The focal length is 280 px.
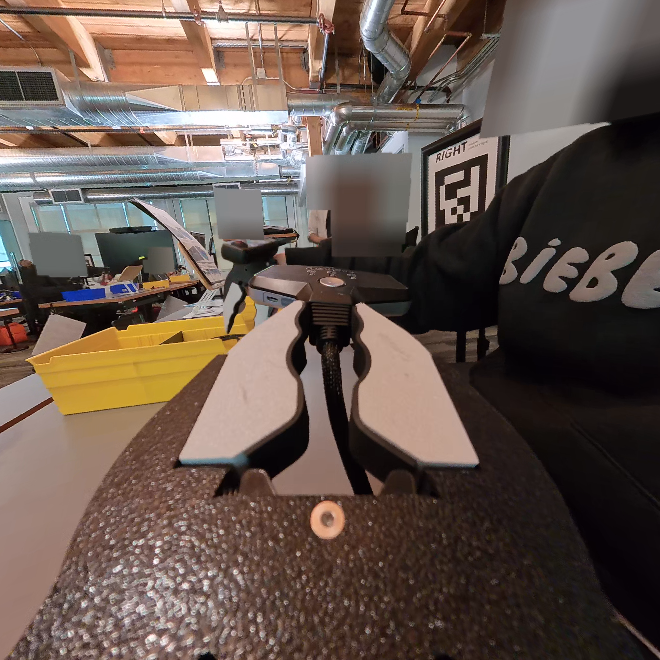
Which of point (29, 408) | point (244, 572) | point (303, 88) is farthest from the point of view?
point (303, 88)

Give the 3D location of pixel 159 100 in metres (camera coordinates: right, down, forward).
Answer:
(-1.812, -2.437, 2.946)

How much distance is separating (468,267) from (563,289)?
12.3 cm

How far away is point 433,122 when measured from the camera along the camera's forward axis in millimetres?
3400

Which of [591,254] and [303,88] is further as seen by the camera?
[303,88]

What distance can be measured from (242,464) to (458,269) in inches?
15.45

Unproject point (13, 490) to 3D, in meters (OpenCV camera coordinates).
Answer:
(-0.338, 0.172, 0.296)

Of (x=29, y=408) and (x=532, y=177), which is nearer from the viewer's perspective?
(x=532, y=177)

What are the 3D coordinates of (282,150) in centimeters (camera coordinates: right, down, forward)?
(-83.0, -313.7, 482.7)

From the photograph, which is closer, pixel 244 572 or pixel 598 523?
pixel 244 572

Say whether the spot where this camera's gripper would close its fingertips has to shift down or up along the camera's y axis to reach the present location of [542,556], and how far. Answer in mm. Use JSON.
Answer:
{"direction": "down", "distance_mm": 50}

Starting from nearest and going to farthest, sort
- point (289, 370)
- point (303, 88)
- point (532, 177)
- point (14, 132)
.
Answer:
point (289, 370) → point (532, 177) → point (303, 88) → point (14, 132)

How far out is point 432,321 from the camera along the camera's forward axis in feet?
1.397

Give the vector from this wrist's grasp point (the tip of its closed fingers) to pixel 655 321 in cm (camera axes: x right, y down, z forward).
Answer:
(24.7, 0.5, 6.7)

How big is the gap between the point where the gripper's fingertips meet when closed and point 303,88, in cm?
464.7

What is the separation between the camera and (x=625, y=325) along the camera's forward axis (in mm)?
225

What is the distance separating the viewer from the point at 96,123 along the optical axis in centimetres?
308.2

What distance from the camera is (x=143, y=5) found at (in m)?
2.688

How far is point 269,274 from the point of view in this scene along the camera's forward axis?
0.555ft

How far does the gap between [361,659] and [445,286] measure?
410 millimetres

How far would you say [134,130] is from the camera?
398.9 centimetres

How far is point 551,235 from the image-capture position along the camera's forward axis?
0.296 m

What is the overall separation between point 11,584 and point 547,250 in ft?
1.809

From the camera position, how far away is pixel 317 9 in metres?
2.493

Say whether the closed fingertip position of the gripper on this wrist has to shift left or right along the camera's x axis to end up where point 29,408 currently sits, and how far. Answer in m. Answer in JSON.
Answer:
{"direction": "left", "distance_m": 0.526}

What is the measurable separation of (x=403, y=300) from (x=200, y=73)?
479.8 cm

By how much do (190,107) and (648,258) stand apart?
4.066 metres
